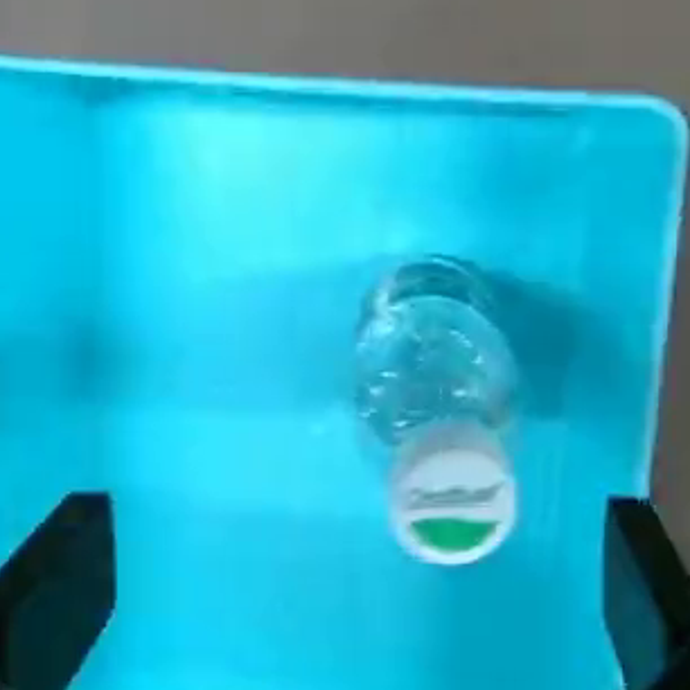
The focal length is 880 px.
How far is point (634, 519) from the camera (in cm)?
12.8
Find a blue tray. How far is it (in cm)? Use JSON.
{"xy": [163, 240], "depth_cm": 38.5}
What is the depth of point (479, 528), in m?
0.213
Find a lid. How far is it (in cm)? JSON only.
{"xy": [454, 485], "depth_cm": 21.2}
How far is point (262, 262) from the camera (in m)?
0.386
